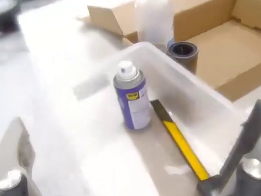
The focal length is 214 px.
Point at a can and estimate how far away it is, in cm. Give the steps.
Pixel: (131, 98)
Edge pixels: (118, 99), (147, 90)
Apparent size = sqrt((147 - 118)^2 + (99 - 90)^2) = 30 px
True size: about 4.1 cm
Distance from the camera = focal length * true size / apparent size = 214 * 4.1 / 30 = 29.2 cm
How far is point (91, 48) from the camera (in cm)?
53.3
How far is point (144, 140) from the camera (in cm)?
32.8
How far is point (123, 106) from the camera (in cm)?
30.3
